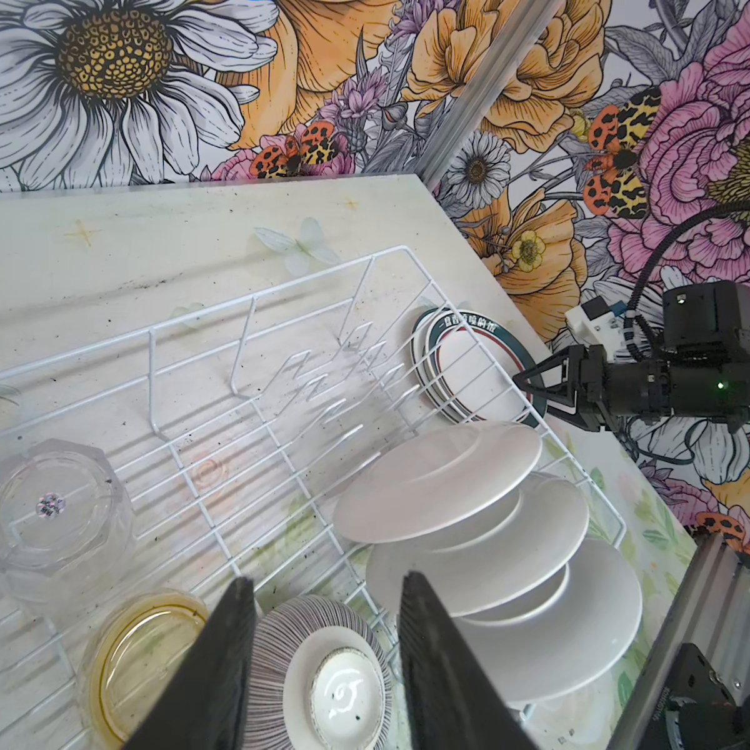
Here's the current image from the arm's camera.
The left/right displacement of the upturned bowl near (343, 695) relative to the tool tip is 1 cm right.
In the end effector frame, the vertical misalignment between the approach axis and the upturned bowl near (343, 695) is 19 cm down.
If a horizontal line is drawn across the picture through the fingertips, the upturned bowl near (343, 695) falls below it.
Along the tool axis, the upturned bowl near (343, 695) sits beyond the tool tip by 8 cm.
